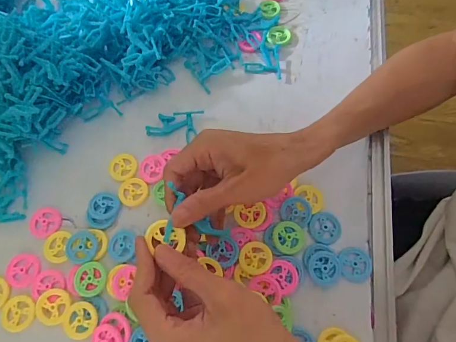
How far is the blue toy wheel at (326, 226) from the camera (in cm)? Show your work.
Endpoints: (307, 228), (341, 228)
True size ≈ 3.2 cm
Size in pixels = 341 - 307 = 34 px
Focal length ≈ 350 px
Depth = focal length × true size / size in pixels = 350 × 3.2 / 34 = 32.9 cm
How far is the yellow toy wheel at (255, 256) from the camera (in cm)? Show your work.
Endpoints: (255, 240), (255, 275)
True size ≈ 3.2 cm
Size in pixels = 275 - 240 = 35 px
Depth = focal length × true size / size in pixels = 350 × 3.2 / 35 = 32.0 cm
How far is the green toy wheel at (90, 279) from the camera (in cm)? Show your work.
Endpoints: (90, 261), (90, 297)
True size ≈ 3.2 cm
Size in pixels = 297 - 261 = 36 px
Depth = focal length × true size / size in pixels = 350 × 3.2 / 36 = 31.1 cm
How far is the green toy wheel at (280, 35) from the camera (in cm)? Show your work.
Endpoints: (266, 35), (292, 35)
True size ≈ 3.1 cm
Size in pixels = 292 - 266 = 26 px
Depth = focal length × true size / size in pixels = 350 × 3.1 / 26 = 41.7 cm
